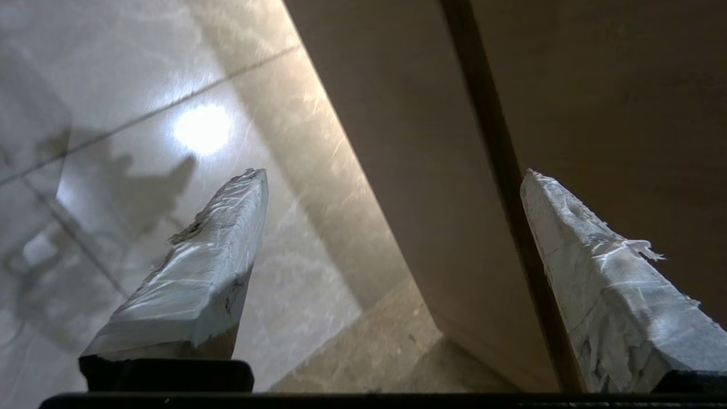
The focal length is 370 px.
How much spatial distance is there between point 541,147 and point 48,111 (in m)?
0.62

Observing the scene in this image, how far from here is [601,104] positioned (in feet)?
0.70

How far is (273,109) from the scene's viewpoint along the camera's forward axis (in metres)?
0.66

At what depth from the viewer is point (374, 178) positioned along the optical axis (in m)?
0.53

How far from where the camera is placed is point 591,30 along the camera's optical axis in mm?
197

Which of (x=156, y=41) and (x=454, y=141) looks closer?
(x=454, y=141)

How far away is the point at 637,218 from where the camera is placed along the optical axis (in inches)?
9.24

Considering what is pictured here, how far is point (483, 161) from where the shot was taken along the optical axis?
0.32 metres

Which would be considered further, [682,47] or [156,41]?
[156,41]

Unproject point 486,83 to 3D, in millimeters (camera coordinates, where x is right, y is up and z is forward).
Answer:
(91, 90, 277)

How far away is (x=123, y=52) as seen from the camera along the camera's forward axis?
541 millimetres

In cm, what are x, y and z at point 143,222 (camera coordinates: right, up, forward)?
(-34.9, -2.8, 59.1)

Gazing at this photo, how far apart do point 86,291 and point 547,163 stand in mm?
657

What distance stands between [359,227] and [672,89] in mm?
637

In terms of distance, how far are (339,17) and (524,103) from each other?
0.22 meters

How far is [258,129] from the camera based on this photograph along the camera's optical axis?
65.1cm

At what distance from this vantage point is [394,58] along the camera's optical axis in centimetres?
34.6

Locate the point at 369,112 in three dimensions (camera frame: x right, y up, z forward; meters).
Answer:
(0.007, 0.108, 0.438)

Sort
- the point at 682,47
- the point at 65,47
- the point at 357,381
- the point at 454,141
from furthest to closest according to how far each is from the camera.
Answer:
1. the point at 357,381
2. the point at 65,47
3. the point at 454,141
4. the point at 682,47

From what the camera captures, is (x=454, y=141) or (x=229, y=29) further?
(x=229, y=29)

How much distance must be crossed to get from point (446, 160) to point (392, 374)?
1.521 feet

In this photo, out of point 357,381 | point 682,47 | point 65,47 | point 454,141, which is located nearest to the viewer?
point 682,47

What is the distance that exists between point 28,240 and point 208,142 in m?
0.28
